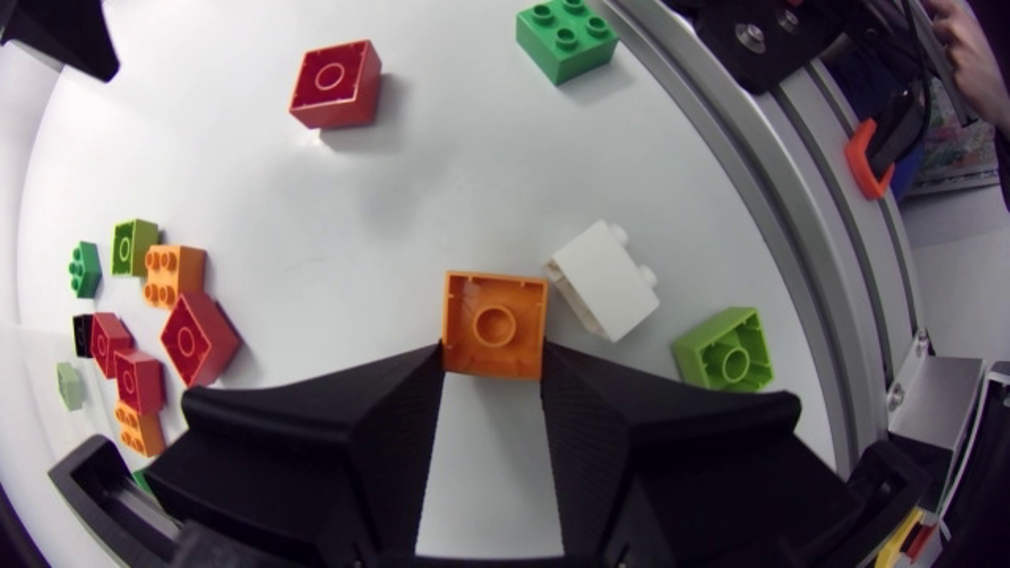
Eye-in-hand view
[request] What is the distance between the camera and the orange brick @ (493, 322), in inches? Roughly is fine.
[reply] The distance between the lens and the orange brick @ (493, 322) is 4 inches.
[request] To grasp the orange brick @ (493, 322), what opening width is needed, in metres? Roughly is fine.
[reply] A grasp on the orange brick @ (493, 322) requires a jaw opening of about 0.03 metres.
